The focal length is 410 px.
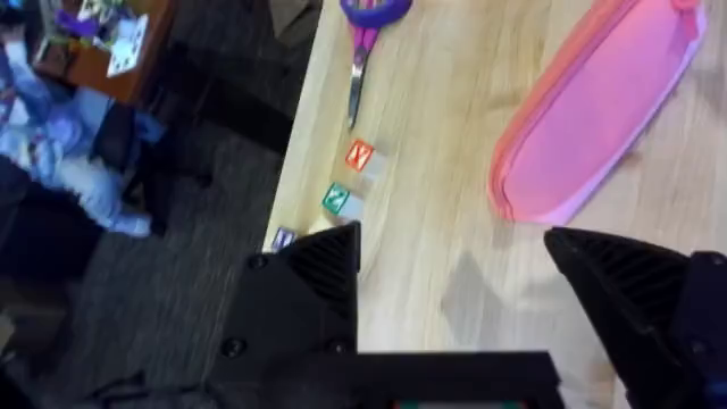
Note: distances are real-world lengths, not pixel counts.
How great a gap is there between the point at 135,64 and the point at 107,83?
0.167m

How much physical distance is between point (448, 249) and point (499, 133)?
0.127 m

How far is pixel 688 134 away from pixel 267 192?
1.707m

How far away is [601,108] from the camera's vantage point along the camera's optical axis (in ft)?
1.016

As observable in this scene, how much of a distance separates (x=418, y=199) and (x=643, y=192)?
20.0cm

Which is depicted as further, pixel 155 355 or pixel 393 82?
pixel 155 355

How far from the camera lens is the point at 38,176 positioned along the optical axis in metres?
1.888

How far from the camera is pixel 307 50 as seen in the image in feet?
6.362

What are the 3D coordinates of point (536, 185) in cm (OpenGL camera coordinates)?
(13.6, 1.8, -31.9)

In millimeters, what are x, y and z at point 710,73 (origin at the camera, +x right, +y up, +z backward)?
(279, 108, -331)

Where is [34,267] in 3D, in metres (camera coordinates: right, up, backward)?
(-1.956, -0.353, -2.485)

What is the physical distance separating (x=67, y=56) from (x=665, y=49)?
5.839 feet

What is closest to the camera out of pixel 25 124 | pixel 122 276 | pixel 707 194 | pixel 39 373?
pixel 707 194

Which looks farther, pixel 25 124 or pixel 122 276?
pixel 122 276

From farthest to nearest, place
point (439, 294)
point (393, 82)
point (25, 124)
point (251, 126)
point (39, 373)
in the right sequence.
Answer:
point (39, 373) > point (25, 124) > point (251, 126) > point (393, 82) > point (439, 294)

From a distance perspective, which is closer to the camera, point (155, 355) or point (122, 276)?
point (155, 355)

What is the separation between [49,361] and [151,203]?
4.259 feet

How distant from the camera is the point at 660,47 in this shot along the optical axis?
29.7 centimetres

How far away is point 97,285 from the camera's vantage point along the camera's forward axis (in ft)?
8.289

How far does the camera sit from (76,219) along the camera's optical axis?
2530mm

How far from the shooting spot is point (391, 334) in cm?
42.5

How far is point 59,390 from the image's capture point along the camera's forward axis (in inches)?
96.64

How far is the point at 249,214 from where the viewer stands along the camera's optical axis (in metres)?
1.919
